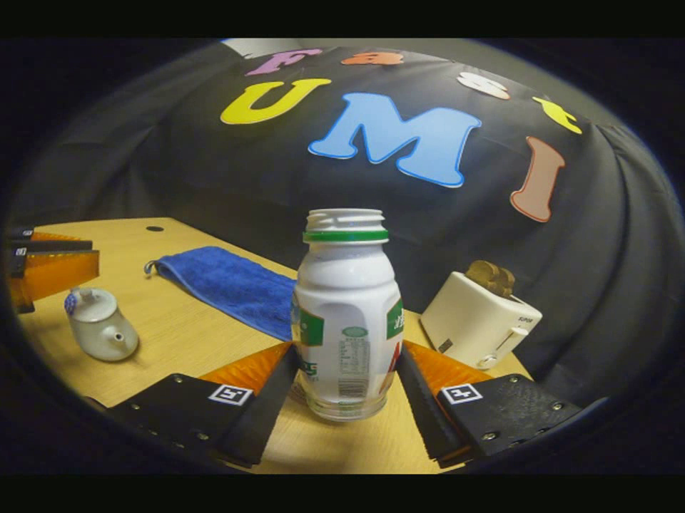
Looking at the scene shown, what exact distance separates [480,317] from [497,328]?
4.2cm

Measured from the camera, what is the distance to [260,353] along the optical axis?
111 millimetres

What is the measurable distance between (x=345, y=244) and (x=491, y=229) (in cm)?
47.2

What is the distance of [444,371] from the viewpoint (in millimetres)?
88

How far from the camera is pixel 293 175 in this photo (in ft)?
1.542

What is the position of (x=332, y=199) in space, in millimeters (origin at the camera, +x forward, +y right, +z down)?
(465, -22, -143)

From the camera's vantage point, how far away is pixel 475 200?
402 mm

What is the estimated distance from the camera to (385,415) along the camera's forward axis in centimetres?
17.7

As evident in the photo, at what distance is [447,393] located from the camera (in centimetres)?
6.2

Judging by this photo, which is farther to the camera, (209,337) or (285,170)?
(285,170)

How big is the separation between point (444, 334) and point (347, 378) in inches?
11.16

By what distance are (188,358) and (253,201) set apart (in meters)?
0.456

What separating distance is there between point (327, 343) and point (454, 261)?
43.2 cm

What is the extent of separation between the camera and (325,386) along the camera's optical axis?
10.3 cm

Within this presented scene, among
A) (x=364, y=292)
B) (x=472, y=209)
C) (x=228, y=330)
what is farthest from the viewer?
(x=472, y=209)

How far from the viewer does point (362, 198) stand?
452 mm

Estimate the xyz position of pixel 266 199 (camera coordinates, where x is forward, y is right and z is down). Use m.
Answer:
(0.497, -0.186, -0.164)

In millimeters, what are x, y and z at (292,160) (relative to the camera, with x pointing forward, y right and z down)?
(463, -117, -268)

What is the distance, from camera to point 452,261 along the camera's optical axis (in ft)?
1.445

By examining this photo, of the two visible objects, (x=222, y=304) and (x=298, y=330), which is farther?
(x=222, y=304)

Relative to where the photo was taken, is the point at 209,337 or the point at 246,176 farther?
the point at 246,176

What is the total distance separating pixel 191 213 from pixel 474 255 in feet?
2.728

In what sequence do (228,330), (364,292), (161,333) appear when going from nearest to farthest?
(364,292) < (161,333) < (228,330)
